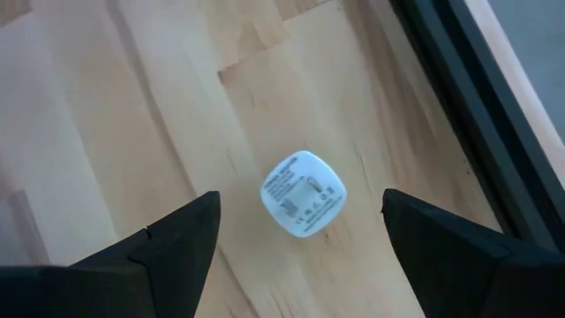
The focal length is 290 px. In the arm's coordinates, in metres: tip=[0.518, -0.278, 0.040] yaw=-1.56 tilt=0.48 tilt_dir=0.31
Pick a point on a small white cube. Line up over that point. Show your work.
Small white cube: at (303, 194)
Going straight down, the gripper lands at: (309, 204)
Offset right in the picture ≈ -0.003 m
Offset up in the picture ≈ 0.004 m
Picture right, in the arm's axes = (cos(yaw), sin(yaw)) = (cos(-1.56), sin(-1.56)) = (0.011, -1.000)
Picture up, in the arm's axes = (-sin(yaw), cos(yaw)) = (1.000, 0.011)
Move = offset right × picture right + offset up × picture up = -0.003 × (0.011, -1.000) + 0.004 × (1.000, 0.011) = (0.004, 0.003) m
Target = tip + move = (0.518, -0.278) + (0.004, 0.003) = (0.522, -0.275) m
Length of the move = √(0.004² + 0.003²) = 0.005 m
Lined up before moving (within 0.02 m)? 0.005 < 0.02, so yes
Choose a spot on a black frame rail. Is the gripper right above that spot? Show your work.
Black frame rail: at (478, 115)
Going straight down, the gripper lands at: (309, 204)
Offset right in the picture ≈ 0.072 m
Offset up in the picture ≈ 0.038 m
Picture right, in the arm's axes = (cos(yaw), sin(yaw)) = (cos(-1.56), sin(-1.56)) = (0.011, -1.000)
Picture up, in the arm's axes = (-sin(yaw), cos(yaw)) = (1.000, 0.011)
Move = offset right × picture right + offset up × picture up = 0.072 × (0.011, -1.000) + 0.038 × (1.000, 0.011) = (0.039, -0.072) m
Target = tip + move = (0.518, -0.278) + (0.039, -0.072) = (0.557, -0.350) m
Length of the move = √(0.039² + (-0.072)²) = 0.082 m
Lined up (within 0.02 m)? 0.082 ≥ 0.02, so no
